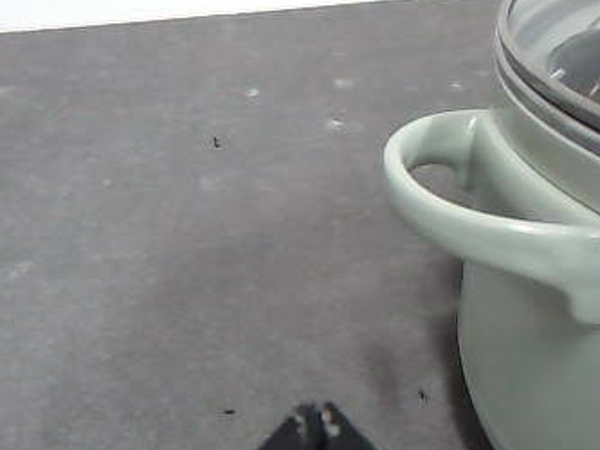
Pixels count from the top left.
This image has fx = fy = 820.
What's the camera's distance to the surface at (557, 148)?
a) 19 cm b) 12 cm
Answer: a)
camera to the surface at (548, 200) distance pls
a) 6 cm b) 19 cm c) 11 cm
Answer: b)
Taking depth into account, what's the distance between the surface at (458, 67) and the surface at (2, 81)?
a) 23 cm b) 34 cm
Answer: b)
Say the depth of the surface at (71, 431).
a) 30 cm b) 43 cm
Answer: a)
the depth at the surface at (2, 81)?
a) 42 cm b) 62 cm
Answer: b)
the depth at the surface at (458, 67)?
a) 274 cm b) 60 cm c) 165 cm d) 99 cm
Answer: b)
